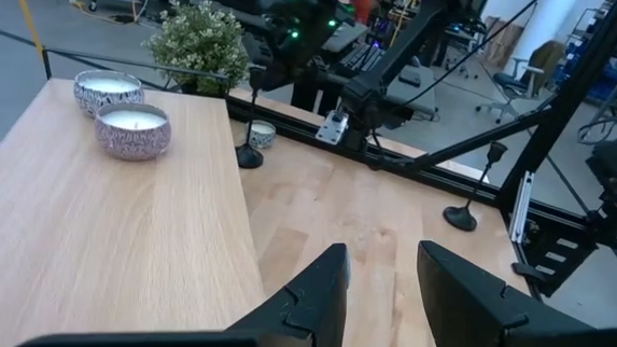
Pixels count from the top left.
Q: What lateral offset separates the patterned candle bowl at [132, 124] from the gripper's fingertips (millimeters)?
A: Left by 212mm.
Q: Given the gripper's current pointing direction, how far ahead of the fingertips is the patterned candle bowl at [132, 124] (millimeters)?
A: Roughly 230mm.
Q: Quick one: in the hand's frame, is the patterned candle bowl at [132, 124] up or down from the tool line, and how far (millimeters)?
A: Up by 5mm.
